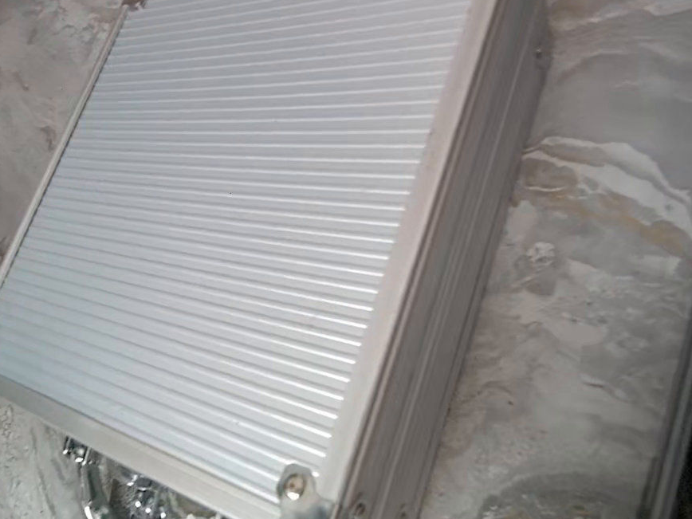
As seen in the photo, which lies farther from the camera: the spot at pixel (392, 370) or the spot at pixel (532, 477)? Format: JSON Answer: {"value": "spot at pixel (532, 477)"}
Which of these two is further from the camera: the spot at pixel (316, 128), the spot at pixel (284, 348)? Format: JSON Answer: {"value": "spot at pixel (316, 128)"}
The spot at pixel (155, 435) or the spot at pixel (71, 272): which one is nearer the camera? Format: JSON Answer: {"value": "spot at pixel (155, 435)"}
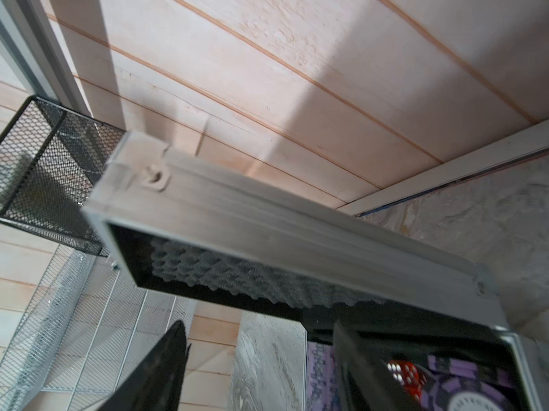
As seen in the photo, which lies farther from the camera: the spot at pixel (51, 132) or the spot at pixel (11, 83)? Format: JSON Answer: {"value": "spot at pixel (11, 83)"}
Which of these two is further from the camera: the spot at pixel (253, 328), the spot at pixel (387, 35)? Format: JSON Answer: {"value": "spot at pixel (253, 328)"}
The spot at pixel (522, 124) or the spot at pixel (67, 251): which one is nearer the camera? Format: JSON Answer: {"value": "spot at pixel (522, 124)"}
